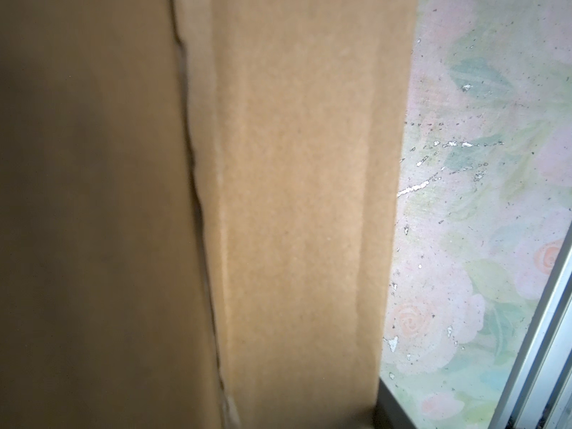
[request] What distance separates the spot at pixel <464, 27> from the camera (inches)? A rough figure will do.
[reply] 7
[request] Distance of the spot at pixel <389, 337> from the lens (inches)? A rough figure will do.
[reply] 9
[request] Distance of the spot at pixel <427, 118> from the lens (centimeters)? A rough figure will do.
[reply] 20
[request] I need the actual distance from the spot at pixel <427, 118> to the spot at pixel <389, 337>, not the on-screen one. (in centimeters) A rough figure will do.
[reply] 19
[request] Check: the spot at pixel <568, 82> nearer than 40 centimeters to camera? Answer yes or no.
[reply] yes
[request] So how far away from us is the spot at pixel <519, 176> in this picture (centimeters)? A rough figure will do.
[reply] 20
